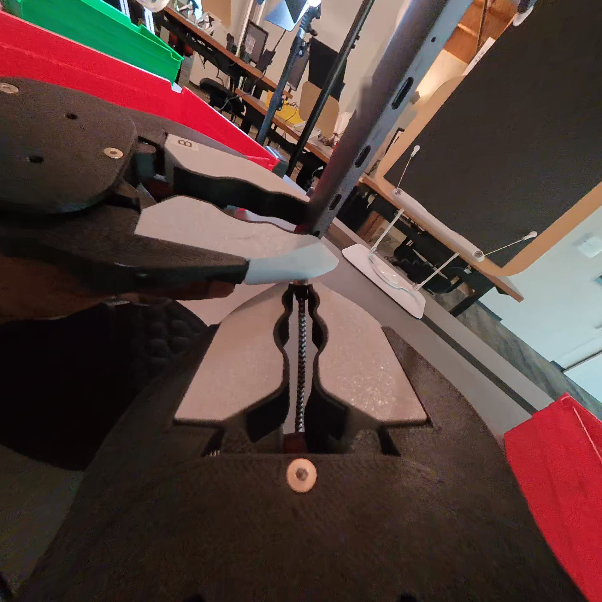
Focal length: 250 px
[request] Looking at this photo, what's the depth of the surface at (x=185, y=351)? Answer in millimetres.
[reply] Depth: 84 mm.
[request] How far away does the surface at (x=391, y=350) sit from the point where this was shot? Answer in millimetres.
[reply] About 85 mm from the camera.
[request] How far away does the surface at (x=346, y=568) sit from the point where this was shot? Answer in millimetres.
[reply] Somewhere near 39 mm.
